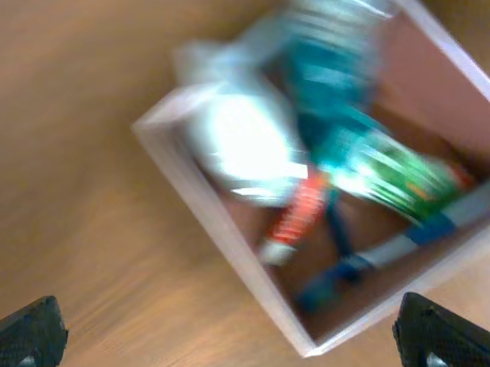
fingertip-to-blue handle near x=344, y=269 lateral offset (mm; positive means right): 99
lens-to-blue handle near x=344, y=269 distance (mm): 306
